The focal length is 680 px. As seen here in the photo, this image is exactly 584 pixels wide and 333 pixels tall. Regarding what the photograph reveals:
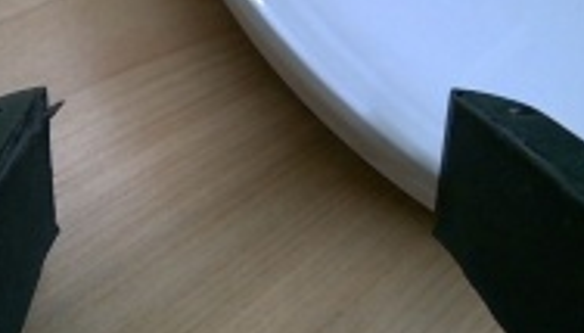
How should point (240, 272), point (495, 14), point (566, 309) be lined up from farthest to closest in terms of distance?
1. point (495, 14)
2. point (240, 272)
3. point (566, 309)

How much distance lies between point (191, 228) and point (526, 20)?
0.378 ft

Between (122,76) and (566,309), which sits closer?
(566,309)

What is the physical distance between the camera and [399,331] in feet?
0.45

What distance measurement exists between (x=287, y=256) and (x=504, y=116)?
56 millimetres

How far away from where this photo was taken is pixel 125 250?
0.384 feet

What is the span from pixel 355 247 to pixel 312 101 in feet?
0.13

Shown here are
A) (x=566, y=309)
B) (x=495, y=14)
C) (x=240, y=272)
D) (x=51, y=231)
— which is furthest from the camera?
(x=495, y=14)

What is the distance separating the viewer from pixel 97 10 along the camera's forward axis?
135 mm

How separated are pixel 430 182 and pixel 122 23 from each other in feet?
0.23

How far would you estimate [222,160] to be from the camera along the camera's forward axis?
0.440 feet

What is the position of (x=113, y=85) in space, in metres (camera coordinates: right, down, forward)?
(-0.035, -0.016, 0.129)

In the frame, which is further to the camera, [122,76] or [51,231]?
[122,76]

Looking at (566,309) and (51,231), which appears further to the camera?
(51,231)

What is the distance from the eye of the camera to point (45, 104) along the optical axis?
89 mm

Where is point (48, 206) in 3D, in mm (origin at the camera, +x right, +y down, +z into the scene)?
(-34, 6, 90)

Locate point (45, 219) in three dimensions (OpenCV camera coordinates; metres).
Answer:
(-0.033, 0.007, 0.088)

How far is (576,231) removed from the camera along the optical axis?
0.07 metres

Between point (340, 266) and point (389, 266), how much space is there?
1.2cm

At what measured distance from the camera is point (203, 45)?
0.473 ft

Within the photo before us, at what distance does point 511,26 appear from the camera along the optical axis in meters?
0.18

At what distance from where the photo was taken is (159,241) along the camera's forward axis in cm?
12.1
